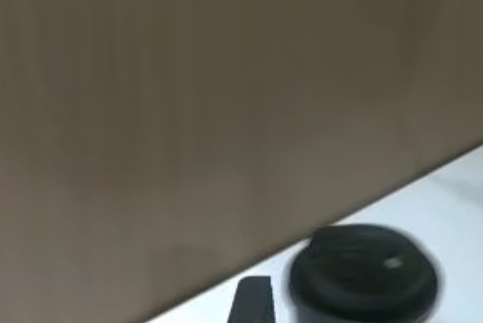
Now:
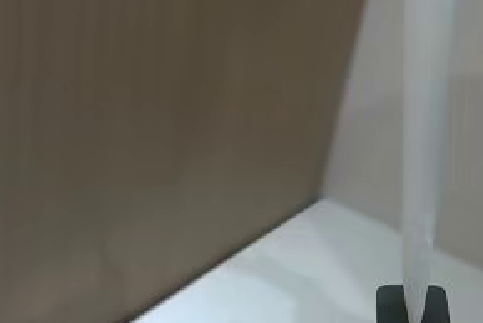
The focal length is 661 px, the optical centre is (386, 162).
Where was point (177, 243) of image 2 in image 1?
[408, 141]
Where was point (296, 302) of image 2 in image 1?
out of view
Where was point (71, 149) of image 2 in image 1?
[330, 41]
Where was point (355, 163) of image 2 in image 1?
out of view
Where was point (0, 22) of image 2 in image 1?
out of view
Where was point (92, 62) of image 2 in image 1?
out of view
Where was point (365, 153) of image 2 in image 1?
out of view
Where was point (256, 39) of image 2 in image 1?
out of view
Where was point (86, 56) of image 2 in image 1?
out of view
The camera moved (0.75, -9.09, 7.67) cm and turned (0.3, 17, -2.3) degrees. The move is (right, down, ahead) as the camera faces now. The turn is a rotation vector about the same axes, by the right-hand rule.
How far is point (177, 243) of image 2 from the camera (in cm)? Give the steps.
In image 1: (408, 141)
Lens distortion: small
Without the rotation = (408, 141) rotated by (-0.3, -17, 2.3) degrees = (209, 141)
Parallax in y = 141 - 243 = -102 px
Pixels from centre = 141 - 162 = -21 px
Depth = (focal length * move down - pixels from centre * move ahead) / parallax = (661 * (-9.09) - (-21) * 7.67) / (-102) = (-6008.49 - (-161.07)) / (-102) = -5847.42 / (-102) = 57.3 cm
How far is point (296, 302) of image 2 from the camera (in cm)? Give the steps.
In image 1: out of view, so can't triangulate
Depth ≈ 62.6 cm
